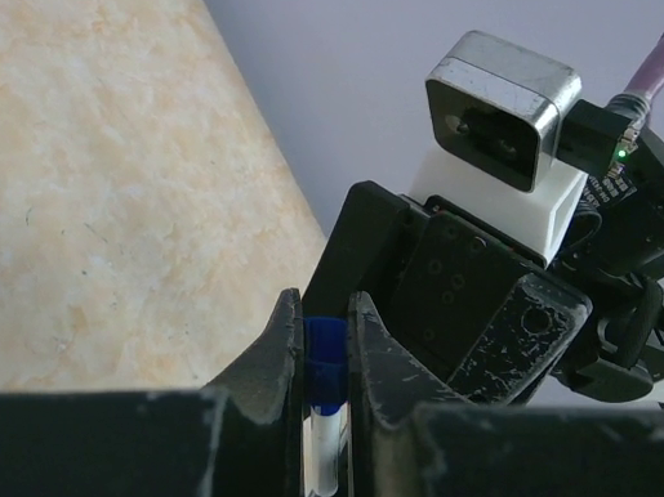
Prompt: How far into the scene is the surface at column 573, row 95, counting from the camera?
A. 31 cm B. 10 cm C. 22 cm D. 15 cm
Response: D

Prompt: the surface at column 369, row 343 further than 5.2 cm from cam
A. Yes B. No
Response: A

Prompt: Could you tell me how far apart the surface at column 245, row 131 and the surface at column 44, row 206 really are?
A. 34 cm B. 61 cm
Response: A

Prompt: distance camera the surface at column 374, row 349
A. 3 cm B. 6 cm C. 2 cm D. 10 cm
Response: D

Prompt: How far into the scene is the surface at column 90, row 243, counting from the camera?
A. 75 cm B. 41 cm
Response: B

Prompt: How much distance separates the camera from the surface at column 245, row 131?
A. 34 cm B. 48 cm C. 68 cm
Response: C

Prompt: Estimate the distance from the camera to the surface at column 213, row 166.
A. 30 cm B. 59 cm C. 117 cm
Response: B

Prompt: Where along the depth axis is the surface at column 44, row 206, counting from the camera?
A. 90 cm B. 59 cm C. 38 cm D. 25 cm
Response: C

